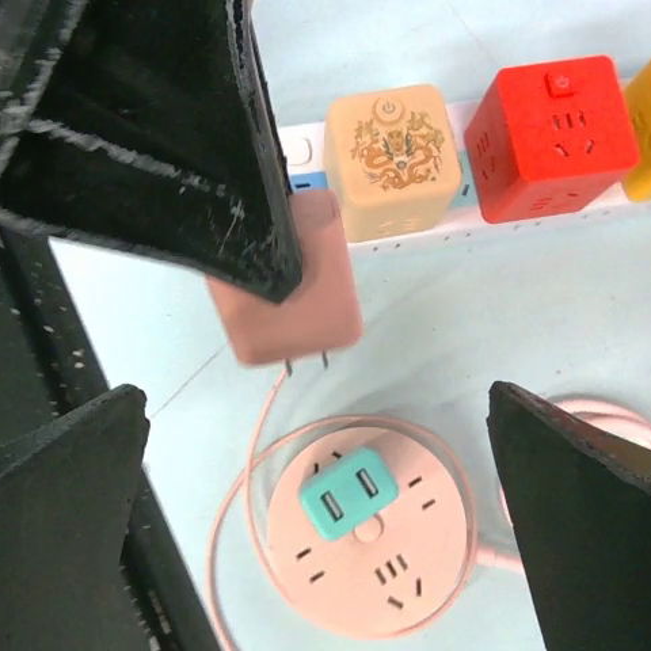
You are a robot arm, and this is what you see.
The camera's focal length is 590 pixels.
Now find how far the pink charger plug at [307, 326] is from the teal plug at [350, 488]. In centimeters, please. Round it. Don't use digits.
eleven centimetres

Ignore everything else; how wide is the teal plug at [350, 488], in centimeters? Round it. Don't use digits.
three centimetres

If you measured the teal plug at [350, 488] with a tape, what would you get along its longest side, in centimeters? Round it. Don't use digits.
four centimetres

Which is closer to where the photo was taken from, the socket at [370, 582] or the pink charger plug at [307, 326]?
the pink charger plug

